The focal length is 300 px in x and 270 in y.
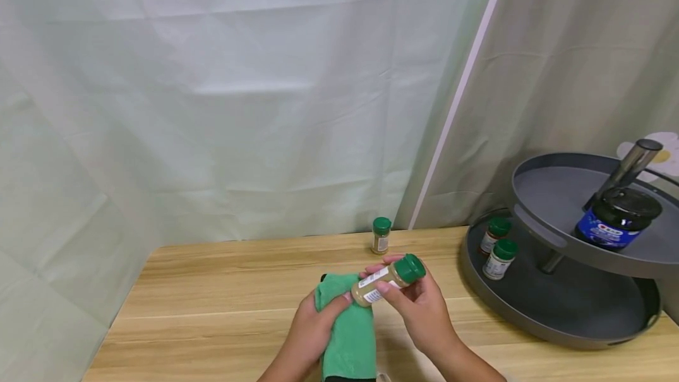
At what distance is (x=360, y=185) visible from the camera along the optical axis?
2.049 ft

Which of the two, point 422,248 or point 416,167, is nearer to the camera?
point 416,167

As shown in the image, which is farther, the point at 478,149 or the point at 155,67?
the point at 478,149

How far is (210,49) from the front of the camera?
389mm

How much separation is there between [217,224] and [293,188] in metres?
0.215

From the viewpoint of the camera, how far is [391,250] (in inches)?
26.55

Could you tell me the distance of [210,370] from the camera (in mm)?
488

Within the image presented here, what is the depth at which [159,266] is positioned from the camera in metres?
0.651

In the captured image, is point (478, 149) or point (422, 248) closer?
point (478, 149)

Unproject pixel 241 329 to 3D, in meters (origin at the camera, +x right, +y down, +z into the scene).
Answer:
(-0.177, 0.275, 0.539)

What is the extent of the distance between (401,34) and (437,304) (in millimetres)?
413

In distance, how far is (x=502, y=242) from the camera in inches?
21.76

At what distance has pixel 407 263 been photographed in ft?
1.269

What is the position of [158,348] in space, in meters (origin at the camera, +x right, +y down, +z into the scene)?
(-0.316, 0.303, 0.516)

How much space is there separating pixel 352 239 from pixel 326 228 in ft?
0.220

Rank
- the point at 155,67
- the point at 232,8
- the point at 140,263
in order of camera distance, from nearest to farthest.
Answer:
the point at 232,8, the point at 155,67, the point at 140,263

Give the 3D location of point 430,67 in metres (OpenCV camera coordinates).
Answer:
(0.148, -0.224, 0.485)

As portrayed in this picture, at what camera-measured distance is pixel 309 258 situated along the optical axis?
66.8cm

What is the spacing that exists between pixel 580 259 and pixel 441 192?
260mm

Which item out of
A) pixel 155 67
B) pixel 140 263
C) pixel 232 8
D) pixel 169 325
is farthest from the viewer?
pixel 140 263

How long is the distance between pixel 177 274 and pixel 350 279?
0.425 m

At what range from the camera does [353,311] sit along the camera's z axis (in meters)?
0.411

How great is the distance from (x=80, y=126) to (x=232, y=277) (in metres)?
0.410
